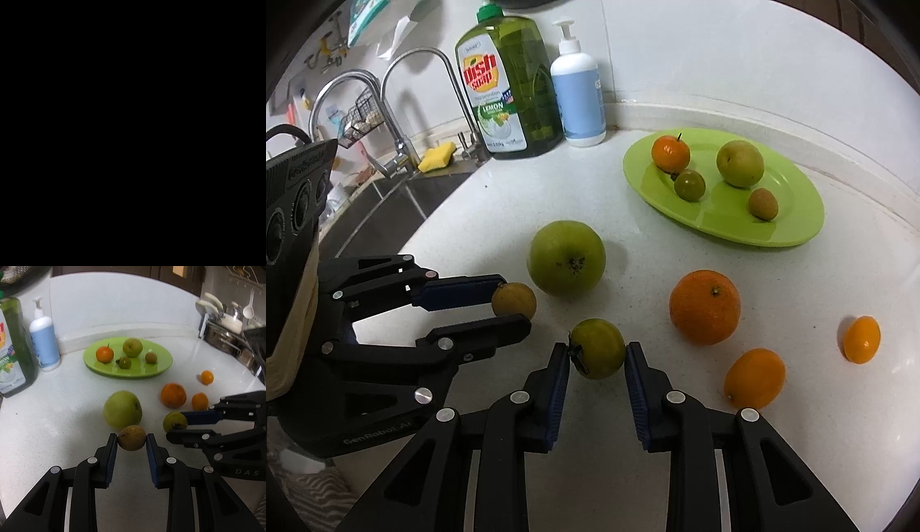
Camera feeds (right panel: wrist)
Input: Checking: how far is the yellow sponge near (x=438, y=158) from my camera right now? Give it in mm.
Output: 405 mm
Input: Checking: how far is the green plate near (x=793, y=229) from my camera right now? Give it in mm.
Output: 161 mm
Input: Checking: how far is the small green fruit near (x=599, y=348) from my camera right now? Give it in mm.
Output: 107 mm
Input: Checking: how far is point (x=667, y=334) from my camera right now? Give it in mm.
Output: 147 mm
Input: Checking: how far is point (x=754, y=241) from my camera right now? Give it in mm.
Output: 156 mm
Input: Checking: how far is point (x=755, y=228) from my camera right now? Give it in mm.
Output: 170 mm
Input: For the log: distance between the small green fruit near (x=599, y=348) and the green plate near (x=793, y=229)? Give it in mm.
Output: 188 mm
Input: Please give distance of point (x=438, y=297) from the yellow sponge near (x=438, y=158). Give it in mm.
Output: 457 mm
